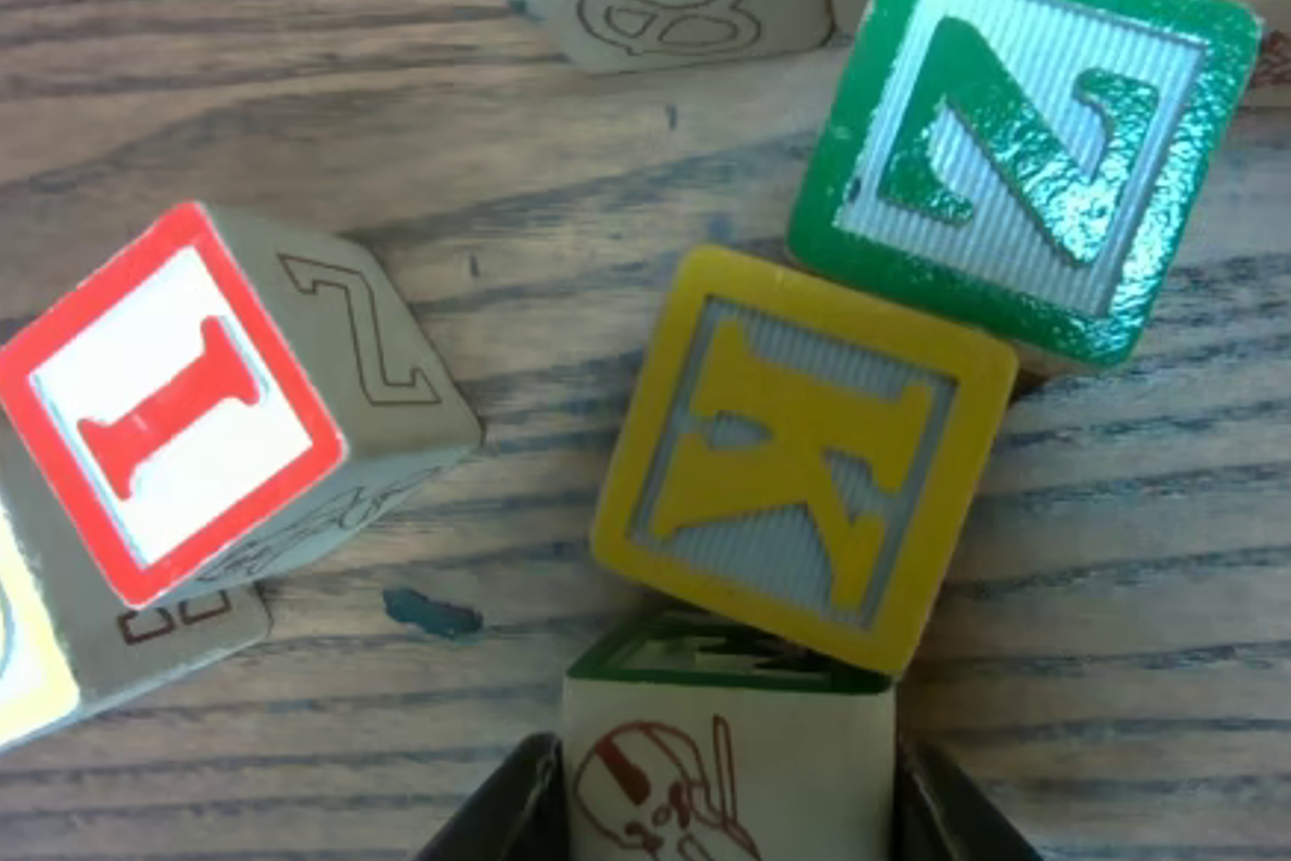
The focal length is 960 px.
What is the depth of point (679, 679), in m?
0.085
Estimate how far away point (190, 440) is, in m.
0.091
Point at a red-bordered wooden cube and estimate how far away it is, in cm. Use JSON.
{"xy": [237, 405], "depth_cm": 9.0}
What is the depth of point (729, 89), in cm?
11.0
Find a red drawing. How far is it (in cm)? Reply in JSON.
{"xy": [649, 800], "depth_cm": 8.4}
